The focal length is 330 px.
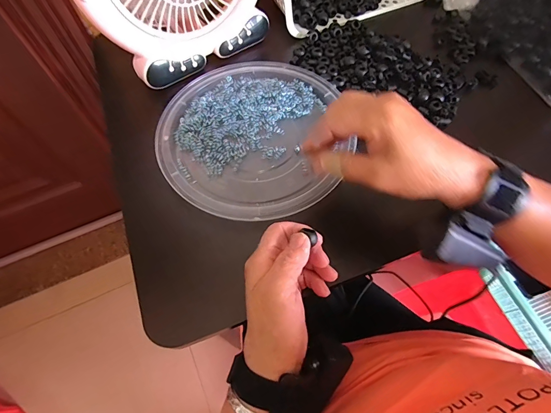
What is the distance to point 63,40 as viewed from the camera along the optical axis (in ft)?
1.653

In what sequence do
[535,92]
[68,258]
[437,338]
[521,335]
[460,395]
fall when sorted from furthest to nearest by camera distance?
[68,258] → [521,335] → [535,92] → [437,338] → [460,395]

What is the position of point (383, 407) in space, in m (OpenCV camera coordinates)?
(0.087, 0.161, 0.262)

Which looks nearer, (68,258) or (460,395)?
(460,395)

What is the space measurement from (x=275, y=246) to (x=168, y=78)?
303 millimetres

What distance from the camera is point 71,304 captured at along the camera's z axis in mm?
1060

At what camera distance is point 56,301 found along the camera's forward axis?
41.37 inches

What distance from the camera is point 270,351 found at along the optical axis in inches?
9.41

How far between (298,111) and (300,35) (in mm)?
157

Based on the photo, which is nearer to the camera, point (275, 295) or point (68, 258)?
point (275, 295)

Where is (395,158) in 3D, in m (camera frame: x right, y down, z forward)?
(0.091, -0.037, 0.248)

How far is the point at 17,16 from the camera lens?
17.79 inches

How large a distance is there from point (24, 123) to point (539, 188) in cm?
99.4

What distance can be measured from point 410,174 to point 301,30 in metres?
0.358

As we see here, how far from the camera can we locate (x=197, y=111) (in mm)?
425

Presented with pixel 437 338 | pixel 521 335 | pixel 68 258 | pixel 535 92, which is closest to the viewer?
pixel 437 338

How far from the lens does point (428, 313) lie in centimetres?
67.9

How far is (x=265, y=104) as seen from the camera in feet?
1.405

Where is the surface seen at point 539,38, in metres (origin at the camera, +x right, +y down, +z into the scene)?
(0.378, -0.241, 0.468)

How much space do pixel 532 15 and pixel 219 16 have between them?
459 millimetres

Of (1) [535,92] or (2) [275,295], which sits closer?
(2) [275,295]

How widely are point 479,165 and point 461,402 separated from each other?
173 mm

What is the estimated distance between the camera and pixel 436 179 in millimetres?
248
